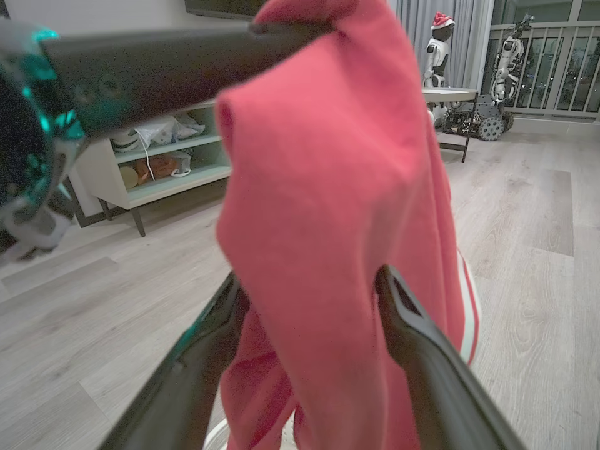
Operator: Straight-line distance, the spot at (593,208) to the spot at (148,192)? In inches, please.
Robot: about 80.7in
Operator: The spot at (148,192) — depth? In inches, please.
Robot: about 54.0in
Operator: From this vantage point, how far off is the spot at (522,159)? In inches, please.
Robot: about 87.2in
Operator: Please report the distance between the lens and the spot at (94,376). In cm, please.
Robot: about 72.9cm
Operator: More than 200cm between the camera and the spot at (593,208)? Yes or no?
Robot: no
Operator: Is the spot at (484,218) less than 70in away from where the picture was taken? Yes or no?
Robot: yes
